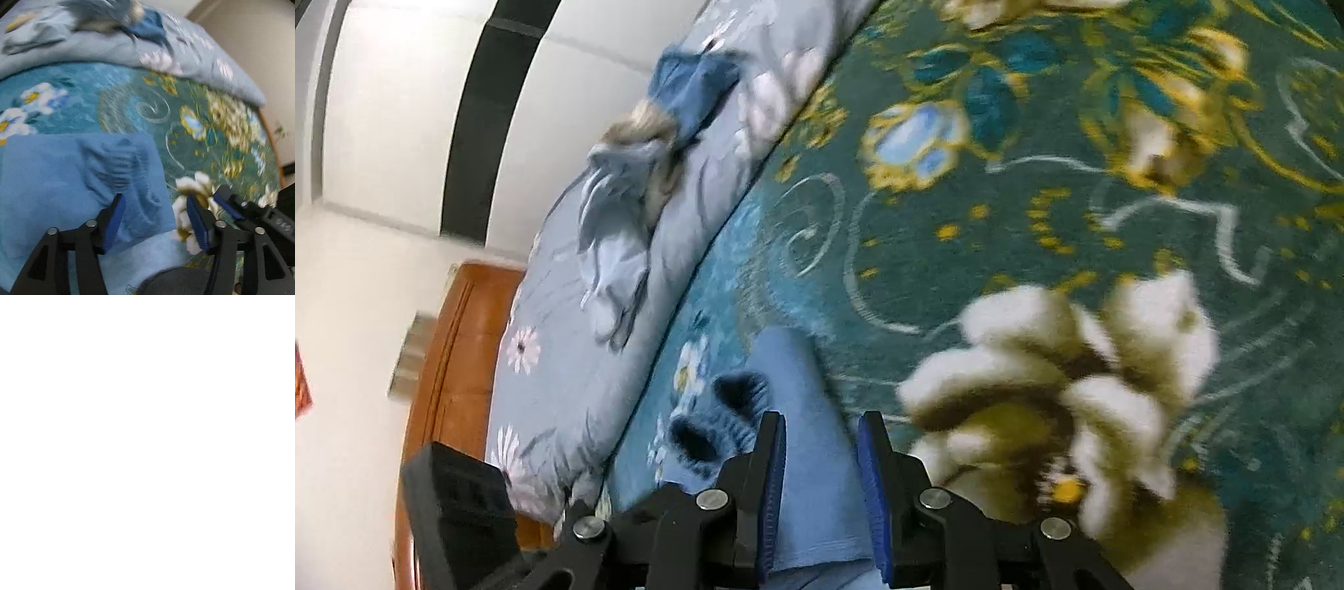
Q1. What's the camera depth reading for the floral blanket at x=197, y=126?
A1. ~29.5 cm

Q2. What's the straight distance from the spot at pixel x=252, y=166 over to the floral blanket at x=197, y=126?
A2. ~26.9 cm

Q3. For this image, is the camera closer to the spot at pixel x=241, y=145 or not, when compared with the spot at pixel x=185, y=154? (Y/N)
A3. N

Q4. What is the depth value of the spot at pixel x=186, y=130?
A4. ~27.6 cm

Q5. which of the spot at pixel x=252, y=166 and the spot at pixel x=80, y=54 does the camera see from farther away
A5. the spot at pixel x=252, y=166

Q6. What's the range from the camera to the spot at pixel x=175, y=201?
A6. ~21.1 cm

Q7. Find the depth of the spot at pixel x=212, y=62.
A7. ~36.9 cm

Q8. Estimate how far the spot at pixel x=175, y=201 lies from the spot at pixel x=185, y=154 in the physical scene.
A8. ~8.9 cm

